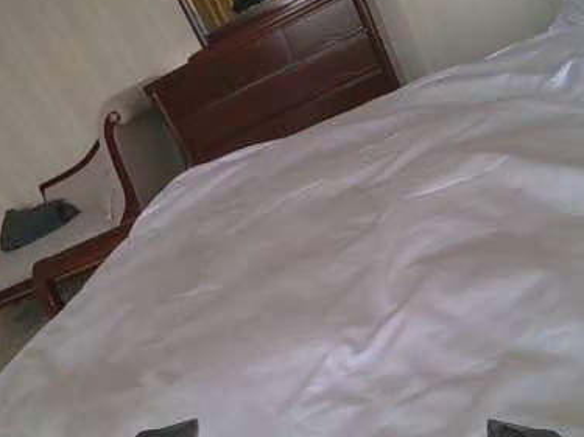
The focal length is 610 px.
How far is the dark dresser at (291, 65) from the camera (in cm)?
300.8
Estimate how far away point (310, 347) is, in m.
0.584
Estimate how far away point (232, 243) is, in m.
0.963
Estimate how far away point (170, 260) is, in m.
1.009
